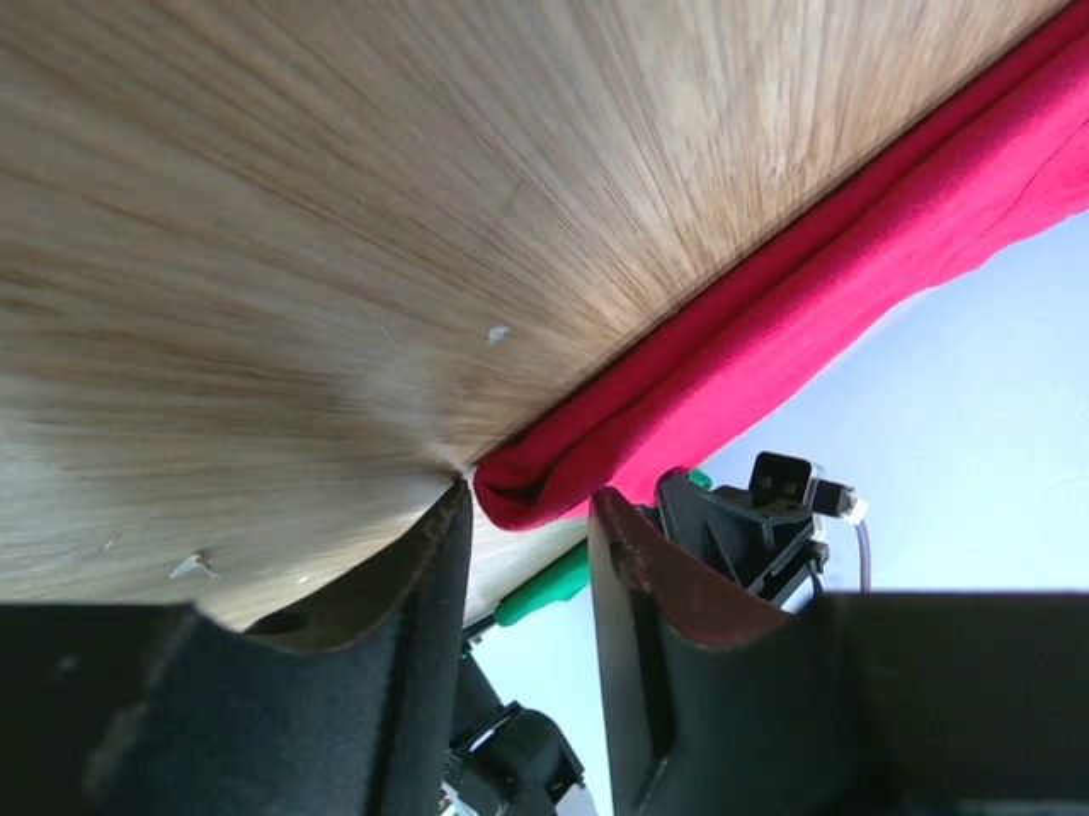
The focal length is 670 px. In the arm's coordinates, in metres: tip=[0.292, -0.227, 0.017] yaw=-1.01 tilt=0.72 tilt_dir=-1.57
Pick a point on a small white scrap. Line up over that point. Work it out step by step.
Small white scrap: pixel (198, 561)
Where the gripper would land: (531, 493)
Error right in the picture ≈ -0.049 m
Error up in the picture ≈ 0.051 m (measured in the arm's xy plane; from this camera angle, the point appears below the landing spot)
Picture right, in the arm's axes = (cos(yaw), sin(yaw)) = (cos(-1.01), sin(-1.01)) = (0.532, -0.847)
Picture up, in the arm's axes = (-sin(yaw), cos(yaw)) = (0.847, 0.532)
Move = error right * picture right + error up * picture up = -0.049 * (0.532, -0.847) + 0.051 * (0.847, 0.532) = (0.017, 0.069) m
Goal = tip + move = (0.292, -0.227) + (0.017, 0.069) = (0.309, -0.158) m
Length of the move = sqrt(0.017^2 + 0.069^2) = 0.071 m
Already lined up (within 0.02 m)? 0.071 >= 0.02, so no
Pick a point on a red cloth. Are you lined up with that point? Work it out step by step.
Red cloth: pixel (992, 169)
Where the gripper would land: (531, 493)
Error right in the picture ≈ 0.107 m
Error up in the picture ≈ 0.042 m
Picture right, in the arm's axes = (cos(yaw), sin(yaw)) = (cos(-1.01), sin(-1.01)) = (0.532, -0.847)
Picture up, in the arm's axes = (-sin(yaw), cos(yaw)) = (0.847, 0.532)
Move = error right * picture right + error up * picture up = 0.107 * (0.532, -0.847) + 0.042 * (0.847, 0.532) = (0.092, -0.068) m
Goal = tip + move = (0.292, -0.227) + (0.092, -0.068) = (0.384, -0.295) m
Length of the move = sqrt(0.092^2 + (-0.068)^2) = 0.114 m
Lined up (within 0.02 m)? 0.114 >= 0.02, so no
